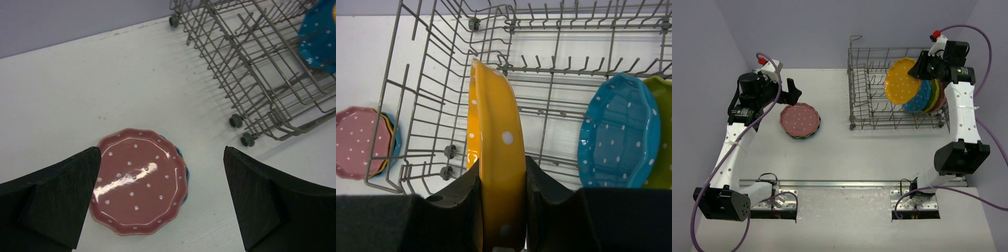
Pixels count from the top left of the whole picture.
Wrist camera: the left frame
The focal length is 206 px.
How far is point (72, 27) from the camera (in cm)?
49.3
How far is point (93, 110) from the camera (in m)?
0.47
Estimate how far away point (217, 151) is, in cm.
47.1
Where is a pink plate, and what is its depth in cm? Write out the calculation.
Pixel: (137, 181)
Endpoints: (133, 235), (147, 129)
Size in the image = sqrt((147 - 133)^2 + (235 - 129)^2) = 107 px
True size ≈ 19.0 cm
Distance = focal length * true size / size in the image = 206 * 19.0 / 107 = 36.6 cm
